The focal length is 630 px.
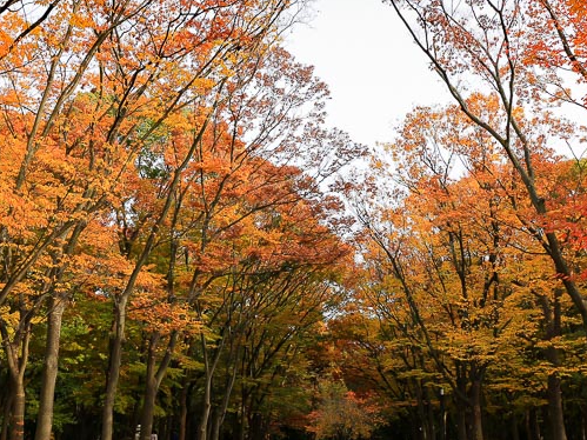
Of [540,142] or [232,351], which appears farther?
[232,351]

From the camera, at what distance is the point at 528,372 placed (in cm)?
2247

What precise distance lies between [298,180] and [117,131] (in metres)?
6.83

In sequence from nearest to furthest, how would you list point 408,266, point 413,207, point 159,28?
point 159,28
point 413,207
point 408,266

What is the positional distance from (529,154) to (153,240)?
9361 millimetres

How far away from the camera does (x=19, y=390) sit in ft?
53.5

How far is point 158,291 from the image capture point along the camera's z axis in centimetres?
1895

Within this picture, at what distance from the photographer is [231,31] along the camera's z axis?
460 inches

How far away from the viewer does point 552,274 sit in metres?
16.6

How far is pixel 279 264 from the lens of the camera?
2200cm

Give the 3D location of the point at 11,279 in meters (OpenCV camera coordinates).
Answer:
(-4.84, 1.02, 11.06)

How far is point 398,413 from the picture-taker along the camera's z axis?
41786mm

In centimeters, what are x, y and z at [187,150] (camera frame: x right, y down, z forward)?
(-294, -195, 1782)

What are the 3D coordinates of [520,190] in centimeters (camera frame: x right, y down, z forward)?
(633, -83, 1739)

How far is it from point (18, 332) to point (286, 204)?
8.15 metres

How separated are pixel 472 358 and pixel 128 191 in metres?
12.2

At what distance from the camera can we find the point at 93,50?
1002 centimetres

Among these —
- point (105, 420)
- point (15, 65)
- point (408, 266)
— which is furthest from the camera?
point (408, 266)

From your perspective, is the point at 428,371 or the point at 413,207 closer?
the point at 413,207

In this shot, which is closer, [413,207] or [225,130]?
[225,130]

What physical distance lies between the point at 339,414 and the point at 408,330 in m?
36.6

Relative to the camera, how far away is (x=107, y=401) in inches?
644

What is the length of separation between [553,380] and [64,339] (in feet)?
52.1
